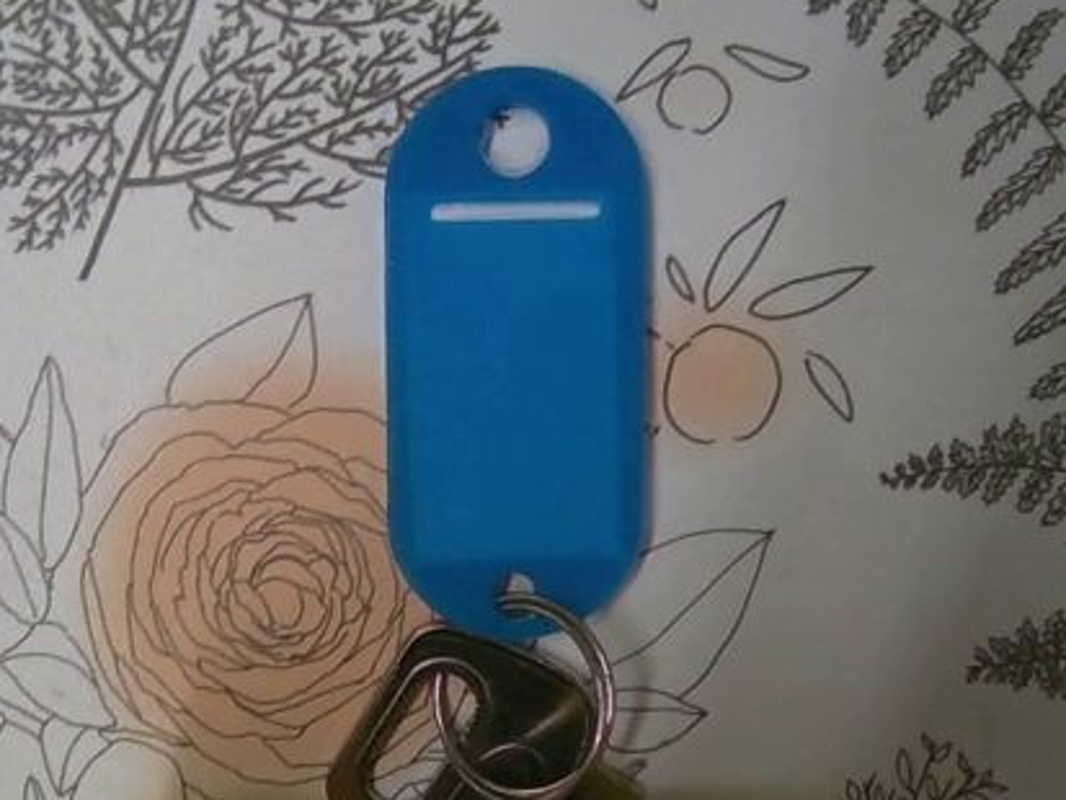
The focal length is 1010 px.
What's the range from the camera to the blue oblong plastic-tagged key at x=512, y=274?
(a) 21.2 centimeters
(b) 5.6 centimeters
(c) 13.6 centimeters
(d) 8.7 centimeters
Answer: (d)
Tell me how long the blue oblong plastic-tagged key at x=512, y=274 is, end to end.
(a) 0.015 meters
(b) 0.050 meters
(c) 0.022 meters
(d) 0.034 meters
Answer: (b)
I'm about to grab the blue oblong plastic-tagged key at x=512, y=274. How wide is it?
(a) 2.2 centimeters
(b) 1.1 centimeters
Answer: (a)
